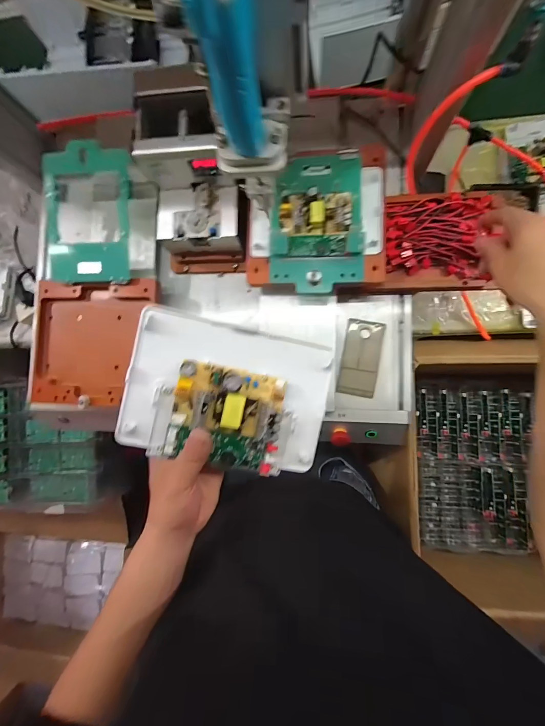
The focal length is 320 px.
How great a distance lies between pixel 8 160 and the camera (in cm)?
53.8

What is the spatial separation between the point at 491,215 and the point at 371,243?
0.141m

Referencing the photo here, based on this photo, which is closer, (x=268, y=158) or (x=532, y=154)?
(x=268, y=158)

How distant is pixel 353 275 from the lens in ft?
1.492

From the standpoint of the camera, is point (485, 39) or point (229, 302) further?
point (229, 302)

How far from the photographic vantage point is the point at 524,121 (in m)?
0.618

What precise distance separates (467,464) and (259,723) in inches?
26.01

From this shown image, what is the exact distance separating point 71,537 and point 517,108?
188.1 centimetres

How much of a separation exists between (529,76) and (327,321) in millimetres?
715

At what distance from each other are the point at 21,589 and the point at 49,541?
203 millimetres

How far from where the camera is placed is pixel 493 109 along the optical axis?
0.715m

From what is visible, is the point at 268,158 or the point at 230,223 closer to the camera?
the point at 268,158

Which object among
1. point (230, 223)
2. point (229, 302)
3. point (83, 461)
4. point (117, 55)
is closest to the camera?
point (230, 223)

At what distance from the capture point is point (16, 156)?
548 mm

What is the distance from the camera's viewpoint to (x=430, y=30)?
434mm

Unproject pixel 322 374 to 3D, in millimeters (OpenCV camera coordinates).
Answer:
(50, 11, 322)

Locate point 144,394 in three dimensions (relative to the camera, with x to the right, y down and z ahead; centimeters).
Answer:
(-11.9, 3.0, 29.8)

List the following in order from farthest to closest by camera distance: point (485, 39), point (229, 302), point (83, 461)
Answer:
point (83, 461), point (229, 302), point (485, 39)

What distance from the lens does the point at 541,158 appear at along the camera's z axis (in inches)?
22.55

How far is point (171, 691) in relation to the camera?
23.7cm

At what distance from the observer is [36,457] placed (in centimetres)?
91.1

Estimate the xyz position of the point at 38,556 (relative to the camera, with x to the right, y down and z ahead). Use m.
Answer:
(-0.912, 0.756, 1.253)

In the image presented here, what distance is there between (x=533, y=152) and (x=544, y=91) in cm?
22.4
